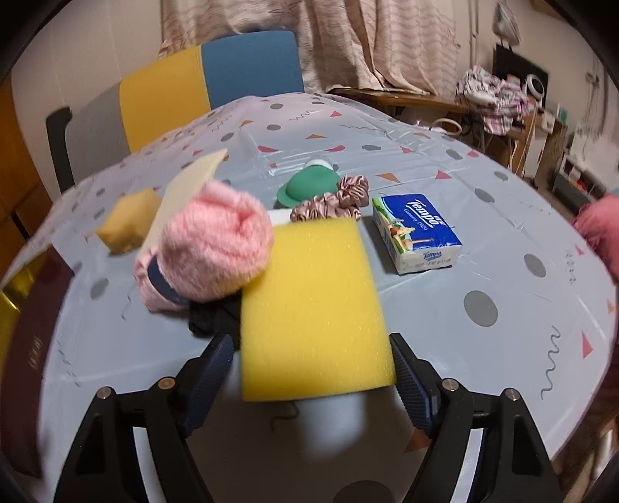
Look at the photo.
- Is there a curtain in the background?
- Yes, a curtain hangs at the back of the room.
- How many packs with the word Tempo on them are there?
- Just one
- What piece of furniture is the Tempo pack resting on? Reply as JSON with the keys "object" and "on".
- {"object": "Tempo pack", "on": "table"}
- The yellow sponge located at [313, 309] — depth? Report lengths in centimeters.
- Approximately 11.0 centimetres.
